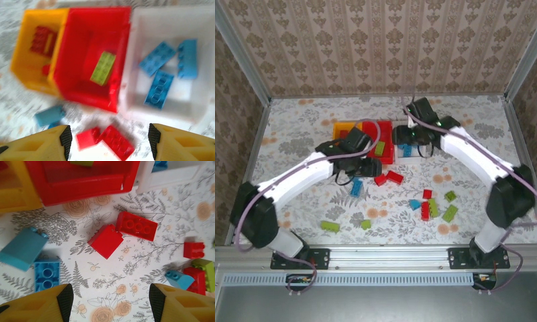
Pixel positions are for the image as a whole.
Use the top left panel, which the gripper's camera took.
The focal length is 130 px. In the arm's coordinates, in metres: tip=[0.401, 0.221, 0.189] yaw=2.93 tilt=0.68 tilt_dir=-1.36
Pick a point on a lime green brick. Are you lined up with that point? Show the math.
Lime green brick: pixel (103, 67)
Spot straight below the gripper: (134, 114)
Offset right in the picture ≈ -0.061 m
Offset up in the picture ≈ 0.090 m
Picture right, in the arm's axes = (cos(yaw), sin(yaw)) = (cos(2.93), sin(2.93)) = (-0.978, 0.210)
Picture up, in the arm's axes = (-sin(yaw), cos(yaw)) = (-0.210, -0.978)
Move = offset right × picture right + offset up × picture up = -0.061 × (-0.978, 0.210) + 0.090 × (-0.210, -0.978) = (0.041, -0.101) m
Goal = tip + move = (0.401, 0.221) + (0.041, -0.101) = (0.442, 0.120) m
Distance to move = √(0.041² + (-0.101)²) = 0.109 m
Lined up (within 0.02 m)? 0.109 ≥ 0.02, so no
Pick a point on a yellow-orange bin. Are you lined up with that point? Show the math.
Yellow-orange bin: pixel (32, 78)
Spot straight below the gripper: (134, 114)
Offset right in the picture ≈ -0.250 m
Offset up in the picture ≈ 0.081 m
Picture right, in the arm's axes = (cos(yaw), sin(yaw)) = (cos(2.93), sin(2.93)) = (-0.978, 0.210)
Picture up, in the arm's axes = (-sin(yaw), cos(yaw)) = (-0.210, -0.978)
Move = offset right × picture right + offset up × picture up = -0.250 × (-0.978, 0.210) + 0.081 × (-0.210, -0.978) = (0.227, -0.132) m
Goal = tip + move = (0.401, 0.221) + (0.227, -0.132) = (0.628, 0.089) m
Distance to move = √(0.227² + (-0.132)²) = 0.263 m
Lined up (within 0.02 m)? 0.263 ≥ 0.02, so no
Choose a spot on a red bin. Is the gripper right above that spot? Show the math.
Red bin: pixel (87, 90)
Spot straight below the gripper: (134, 114)
Offset right in the picture ≈ -0.106 m
Offset up in the picture ≈ 0.047 m
Picture right, in the arm's axes = (cos(yaw), sin(yaw)) = (cos(2.93), sin(2.93)) = (-0.978, 0.210)
Picture up, in the arm's axes = (-sin(yaw), cos(yaw)) = (-0.210, -0.978)
Move = offset right × picture right + offset up × picture up = -0.106 × (-0.978, 0.210) + 0.047 × (-0.210, -0.978) = (0.094, -0.068) m
Goal = tip + move = (0.401, 0.221) + (0.094, -0.068) = (0.495, 0.153) m
Distance to move = √(0.094² + (-0.068)²) = 0.116 m
Lined up (within 0.02 m)? 0.116 ≥ 0.02, so no
